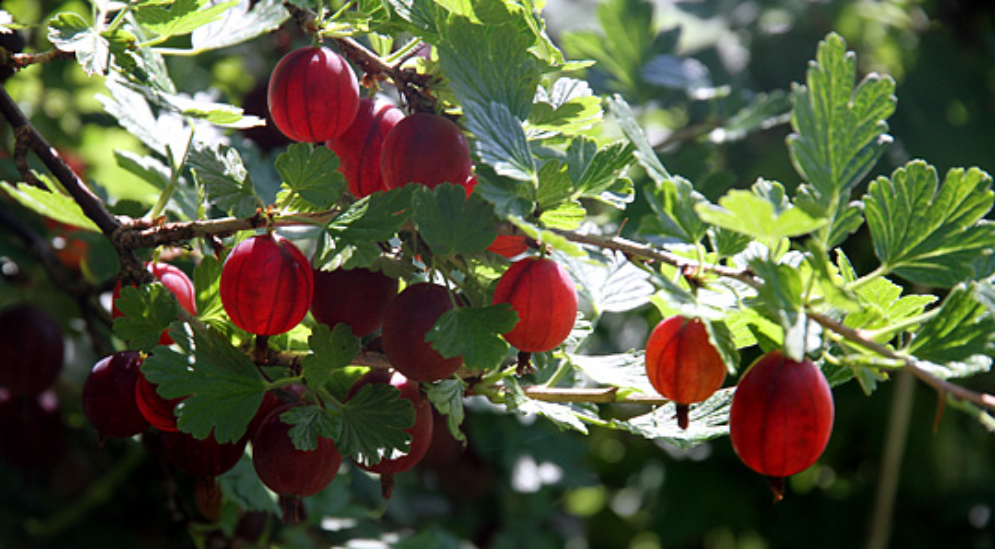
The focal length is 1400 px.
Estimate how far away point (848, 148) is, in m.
0.23
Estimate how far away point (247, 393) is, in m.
0.26
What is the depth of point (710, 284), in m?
0.24
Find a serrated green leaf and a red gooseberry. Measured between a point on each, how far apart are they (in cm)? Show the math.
Serrated green leaf: pixel (839, 126), depth ~ 23.1 cm
Red gooseberry: pixel (780, 417), depth ~ 23.2 cm
Difference in the image plane ~ 4.9 cm
Depth difference = 23.2 - 23.1 = 0.1 cm
Total distance = sqrt(difference in the image plane**2 + depth difference**2) = sqrt(4.9**2 + 0.1**2) = 4.9 cm
